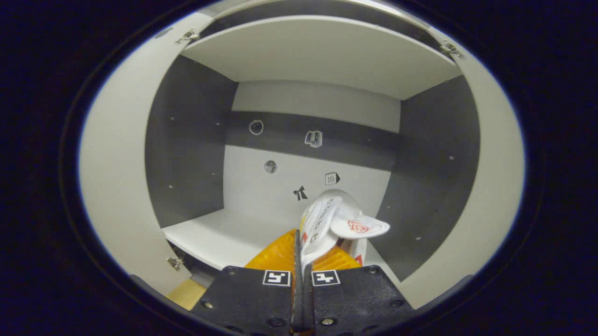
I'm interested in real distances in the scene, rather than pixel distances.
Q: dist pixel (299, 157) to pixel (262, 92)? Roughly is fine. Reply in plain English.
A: Straight-line distance, pixel (299, 157) to pixel (262, 92): 244 millimeters.
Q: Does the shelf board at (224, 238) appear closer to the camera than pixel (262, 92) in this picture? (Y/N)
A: Y.
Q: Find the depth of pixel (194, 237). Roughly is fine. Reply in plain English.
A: In camera coordinates, pixel (194, 237) has a depth of 231 millimeters.
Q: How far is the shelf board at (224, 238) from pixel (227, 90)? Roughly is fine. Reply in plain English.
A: Pixel (227, 90) lies at a distance from the shelf board at (224, 238) of about 447 millimeters.
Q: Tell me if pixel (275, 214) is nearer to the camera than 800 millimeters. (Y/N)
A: Y.
